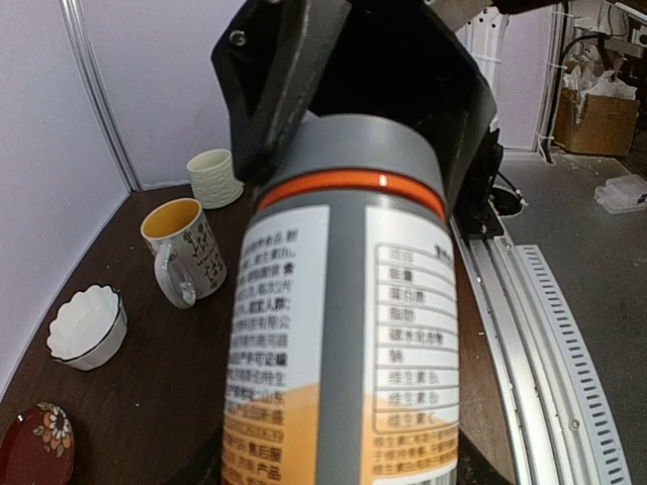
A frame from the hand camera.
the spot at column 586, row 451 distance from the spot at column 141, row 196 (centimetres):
92.5
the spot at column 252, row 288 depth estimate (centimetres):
6.3
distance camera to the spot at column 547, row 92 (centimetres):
58.3
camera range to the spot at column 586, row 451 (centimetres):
23.6
